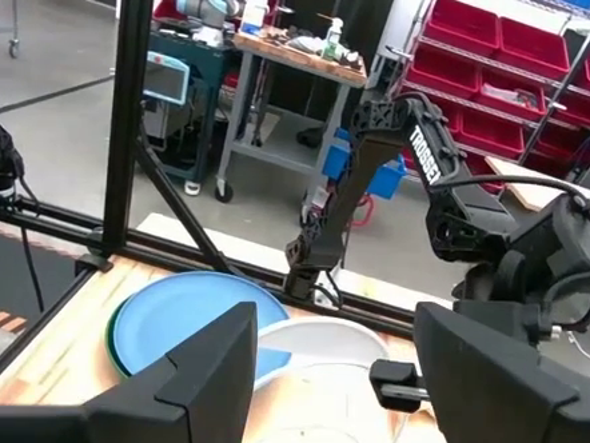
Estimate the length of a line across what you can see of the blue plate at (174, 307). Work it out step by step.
True size ~ 25.0 cm
Opposite edges: (112, 338), (258, 286)
Size in pixels = sqrt((258 - 112)**2 + (338 - 286)**2) = 155 px
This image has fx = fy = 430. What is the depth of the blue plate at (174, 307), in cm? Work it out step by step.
Distance = focal length * true size / size in pixels = 430 * 25.0 / 155 = 69.4 cm
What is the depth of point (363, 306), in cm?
88.0
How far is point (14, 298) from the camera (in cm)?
164.3
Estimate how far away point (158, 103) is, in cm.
258.7
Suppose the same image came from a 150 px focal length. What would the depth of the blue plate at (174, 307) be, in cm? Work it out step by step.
Distance = focal length * true size / size in pixels = 150 * 25.0 / 155 = 24.2 cm
